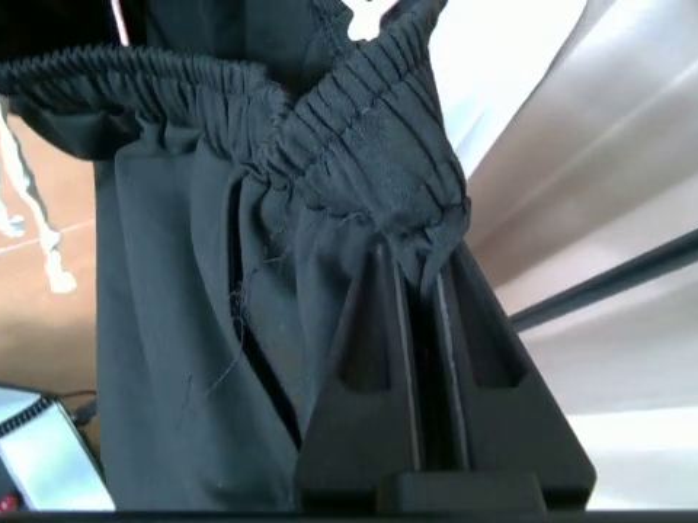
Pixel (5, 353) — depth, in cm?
102.1
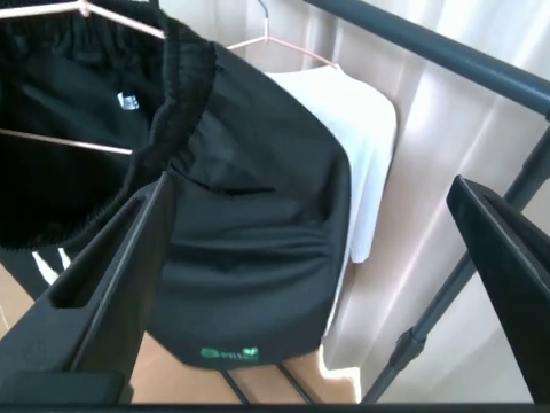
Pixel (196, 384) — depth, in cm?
120.3
